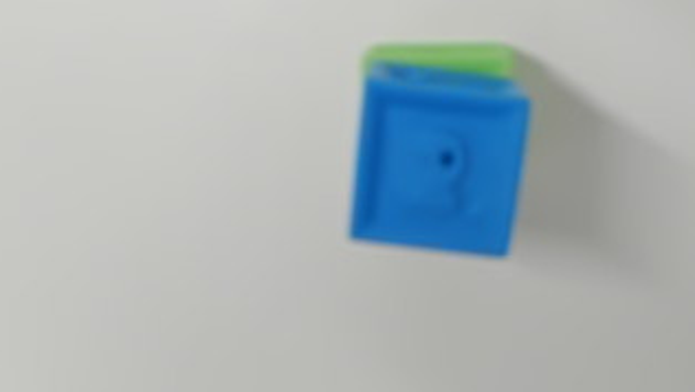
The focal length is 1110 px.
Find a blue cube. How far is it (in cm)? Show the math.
Position in the image: (445, 131)
Endpoints: (429, 248), (450, 73)
Apparent size = √((450 − 429)² + (248 − 73)²) = 176 px
Actual size ≈ 5.8 cm
Depth = focal length × actual size ÷ apparent size = 1110 × 5.8 ÷ 176 = 36.6 cm
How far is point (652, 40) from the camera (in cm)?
44.8
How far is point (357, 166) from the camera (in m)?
0.355
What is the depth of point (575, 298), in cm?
47.6
